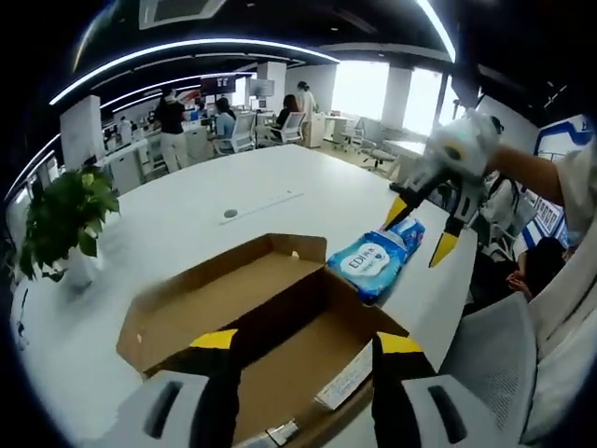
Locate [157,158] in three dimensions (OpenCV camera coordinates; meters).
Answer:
(-2.121, -1.201, 1.962)

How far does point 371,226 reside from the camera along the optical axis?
0.524 meters

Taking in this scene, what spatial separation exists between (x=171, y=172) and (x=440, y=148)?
2.870 meters

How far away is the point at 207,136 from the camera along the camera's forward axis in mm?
2277

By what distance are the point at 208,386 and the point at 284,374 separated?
22.9 centimetres

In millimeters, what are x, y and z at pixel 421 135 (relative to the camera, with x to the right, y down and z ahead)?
(2276, -2166, 3033)

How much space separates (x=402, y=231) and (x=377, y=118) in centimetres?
444.2

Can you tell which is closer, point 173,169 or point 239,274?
point 239,274

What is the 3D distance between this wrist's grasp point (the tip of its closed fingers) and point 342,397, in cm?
13.0

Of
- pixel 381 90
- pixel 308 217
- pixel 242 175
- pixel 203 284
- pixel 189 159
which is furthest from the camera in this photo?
pixel 381 90

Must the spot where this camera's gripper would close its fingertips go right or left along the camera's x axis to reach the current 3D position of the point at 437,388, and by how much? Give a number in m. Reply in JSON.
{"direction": "right", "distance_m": 0.051}

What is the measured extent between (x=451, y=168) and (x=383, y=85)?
15.502 ft

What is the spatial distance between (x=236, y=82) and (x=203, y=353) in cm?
348.6

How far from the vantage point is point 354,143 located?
12.292 feet

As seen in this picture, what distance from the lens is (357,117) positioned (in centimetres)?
384.2

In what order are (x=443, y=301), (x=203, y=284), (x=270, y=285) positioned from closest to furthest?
(x=270, y=285) → (x=203, y=284) → (x=443, y=301)

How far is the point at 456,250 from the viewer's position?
1.580 feet

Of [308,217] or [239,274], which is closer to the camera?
[239,274]

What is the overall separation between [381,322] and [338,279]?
84 millimetres

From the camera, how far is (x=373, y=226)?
0.525m

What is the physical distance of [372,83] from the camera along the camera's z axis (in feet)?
10.510

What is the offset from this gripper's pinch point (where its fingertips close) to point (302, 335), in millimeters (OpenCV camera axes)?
(-5, 92, 157)

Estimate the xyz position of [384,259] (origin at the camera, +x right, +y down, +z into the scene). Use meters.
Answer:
(0.149, 0.032, 0.360)

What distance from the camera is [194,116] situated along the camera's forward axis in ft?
11.453

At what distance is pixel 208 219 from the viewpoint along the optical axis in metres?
0.488

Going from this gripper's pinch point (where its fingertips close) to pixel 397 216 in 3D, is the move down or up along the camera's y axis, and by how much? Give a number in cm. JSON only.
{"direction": "up", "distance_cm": 8.7}

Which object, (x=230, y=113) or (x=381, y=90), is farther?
(x=381, y=90)
